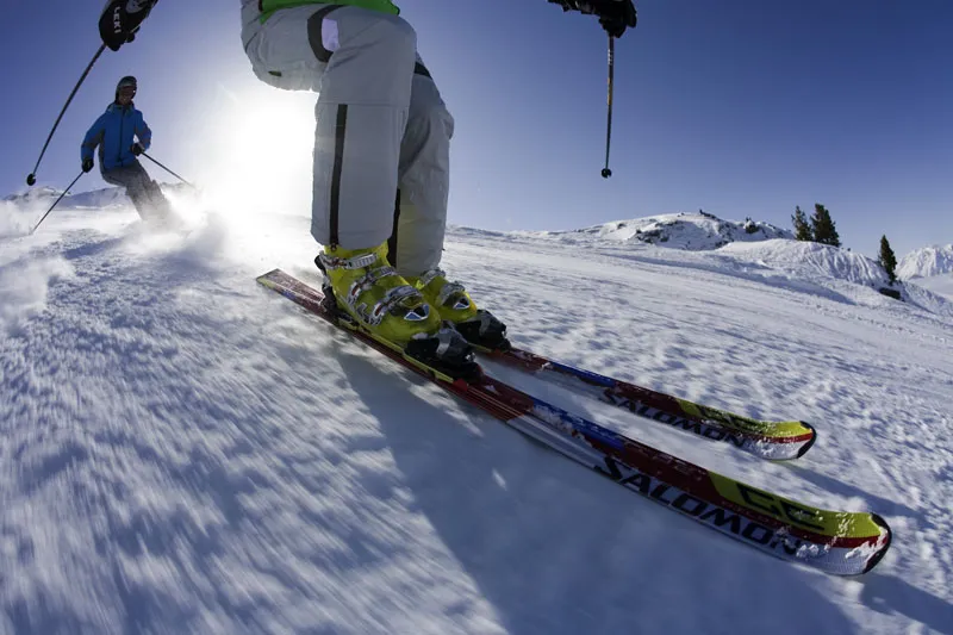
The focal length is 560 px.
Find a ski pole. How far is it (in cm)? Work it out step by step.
Pixel: (609, 122)
Edges: (606, 178), (612, 37)
Size in pixels = √((612 - 606)² + (178 - 37)²) = 141 px
Real size ≈ 88.5 cm
Depth = focal length × real size / size in pixels = 560 × 88.5 / 141 = 351.5 cm
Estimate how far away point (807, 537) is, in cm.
150.5
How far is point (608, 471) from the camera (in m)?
1.628
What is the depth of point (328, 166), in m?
2.008
